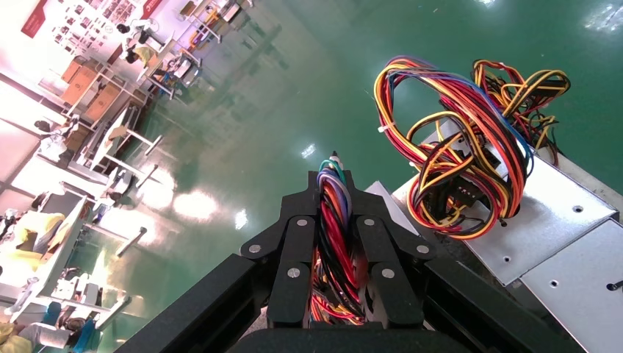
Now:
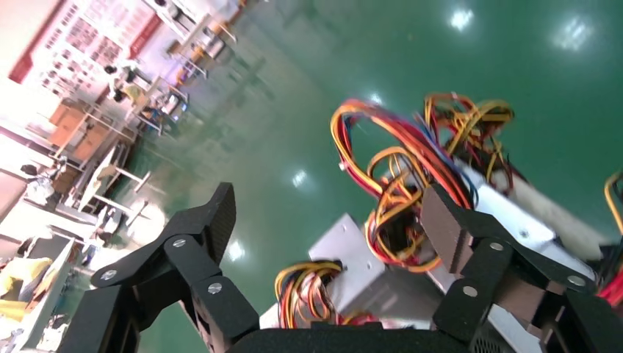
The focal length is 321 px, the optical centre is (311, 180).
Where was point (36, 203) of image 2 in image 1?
[49, 159]
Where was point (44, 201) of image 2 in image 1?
[57, 158]
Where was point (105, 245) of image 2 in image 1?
[115, 204]
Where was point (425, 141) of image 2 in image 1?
[482, 103]
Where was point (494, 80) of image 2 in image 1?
[521, 60]
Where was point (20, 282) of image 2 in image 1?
[35, 234]
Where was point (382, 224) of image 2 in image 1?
[427, 188]
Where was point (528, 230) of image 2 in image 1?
[582, 206]
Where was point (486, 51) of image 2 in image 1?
[517, 29]
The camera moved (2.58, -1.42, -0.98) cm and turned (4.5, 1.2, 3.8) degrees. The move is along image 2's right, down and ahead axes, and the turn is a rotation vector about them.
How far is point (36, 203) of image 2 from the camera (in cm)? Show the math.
Match in image 1: (49, 159)
Lens distortion: small
With the camera's turn undone = (49, 159) rotated by (-4.5, -1.2, -3.8) degrees = (38, 202)
Disparity in x = 38 - 36 = 2 px, too small to triangulate
Depth by eye ≈ 412.5 cm
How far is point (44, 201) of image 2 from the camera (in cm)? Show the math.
Match in image 1: (57, 158)
Lens distortion: small
With the camera's turn undone = (57, 158) rotated by (-4.5, -1.2, -3.8) degrees = (46, 200)
Disparity in x = 46 - 44 = 2 px, too small to triangulate
Depth by eye ≈ 417.9 cm
